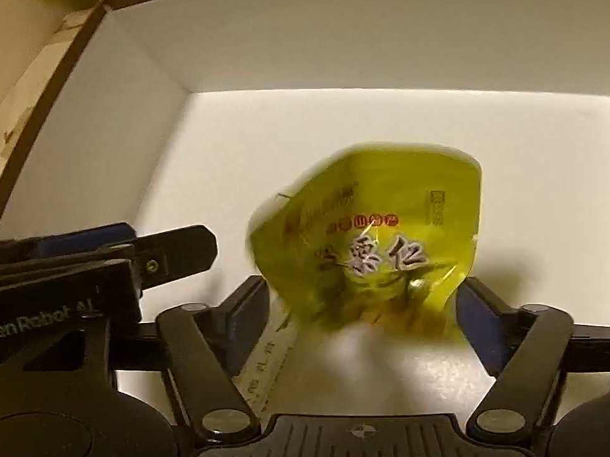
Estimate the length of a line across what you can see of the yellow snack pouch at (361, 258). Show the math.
True size ≈ 5.2 cm
Opposite edges: (358, 320), (369, 146)
Size in pixels = √((369 − 358)² + (320 − 146)²) = 174 px
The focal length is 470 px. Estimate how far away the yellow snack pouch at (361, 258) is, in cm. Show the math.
Distance = focal length × true size / size in pixels = 470 × 5.2 / 174 = 14.0 cm
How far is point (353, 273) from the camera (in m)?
0.140
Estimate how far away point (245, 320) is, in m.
0.111
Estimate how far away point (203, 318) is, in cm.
9.7
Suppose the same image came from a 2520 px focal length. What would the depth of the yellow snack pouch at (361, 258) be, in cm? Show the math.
Distance = focal length × true size / size in pixels = 2520 × 5.2 / 174 = 75.3 cm
